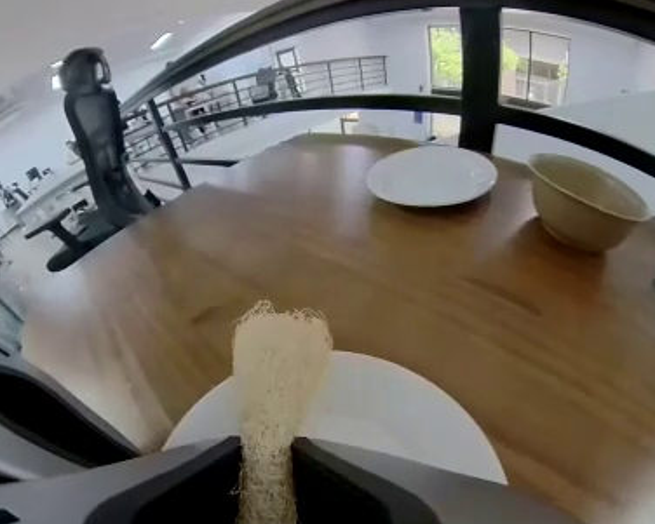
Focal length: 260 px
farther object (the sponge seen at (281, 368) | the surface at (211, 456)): The sponge seen at (281, 368).
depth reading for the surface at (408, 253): 0.20 m.
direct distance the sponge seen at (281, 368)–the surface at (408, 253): 0.14 m.
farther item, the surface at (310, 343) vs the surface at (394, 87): The surface at (394, 87).
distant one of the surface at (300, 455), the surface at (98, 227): The surface at (98, 227).
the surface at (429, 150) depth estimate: 0.33 m.
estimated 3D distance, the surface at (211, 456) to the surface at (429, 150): 0.37 m.
